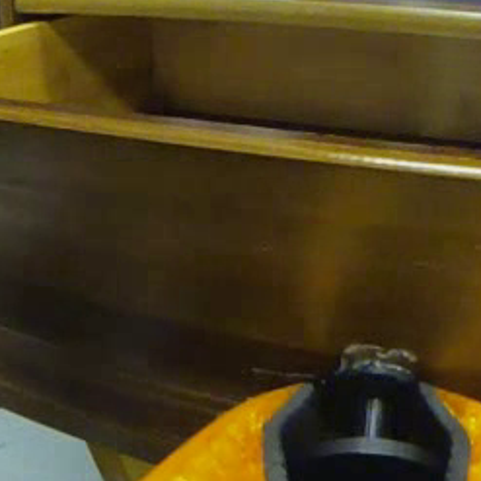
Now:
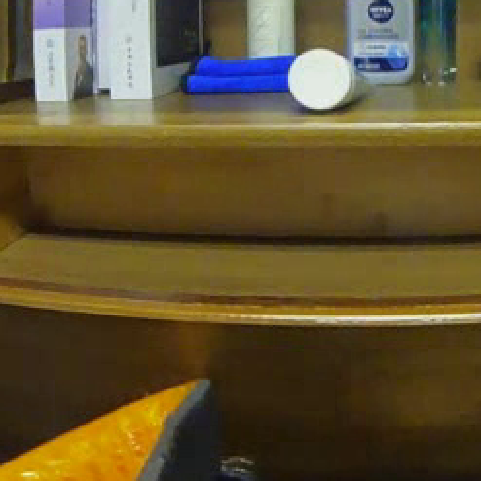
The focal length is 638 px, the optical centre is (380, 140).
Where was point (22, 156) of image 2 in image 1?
[147, 31]
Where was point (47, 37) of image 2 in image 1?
out of view
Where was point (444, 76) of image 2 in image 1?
out of view
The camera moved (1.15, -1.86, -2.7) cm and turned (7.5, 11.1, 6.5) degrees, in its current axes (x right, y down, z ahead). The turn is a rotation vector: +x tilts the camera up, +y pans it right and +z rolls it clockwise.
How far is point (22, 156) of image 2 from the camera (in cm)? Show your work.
Same point in image 1: (147, 31)
Lens distortion: too large to triangulate
Depth ≈ 43.8 cm
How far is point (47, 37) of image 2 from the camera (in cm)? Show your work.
Same point in image 1: out of view, so can't triangulate
Depth ≈ 44.1 cm
